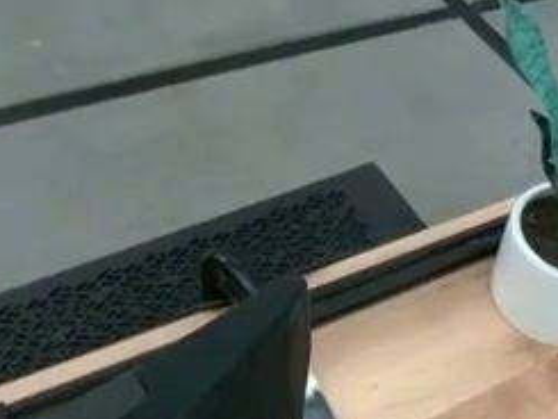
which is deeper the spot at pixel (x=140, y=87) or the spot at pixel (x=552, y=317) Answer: The spot at pixel (x=140, y=87) is more distant.
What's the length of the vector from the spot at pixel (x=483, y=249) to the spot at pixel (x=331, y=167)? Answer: Estimated: 1.32m.
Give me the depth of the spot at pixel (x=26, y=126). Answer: About 1.97m.
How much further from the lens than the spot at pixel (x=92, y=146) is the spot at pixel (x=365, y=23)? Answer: 0.39m farther.
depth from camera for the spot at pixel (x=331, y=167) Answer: Approximately 1.87m.
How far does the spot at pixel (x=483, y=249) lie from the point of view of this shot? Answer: The depth is 0.55m.
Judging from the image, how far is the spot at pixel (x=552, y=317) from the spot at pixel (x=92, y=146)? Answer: About 1.58m, straight-line.
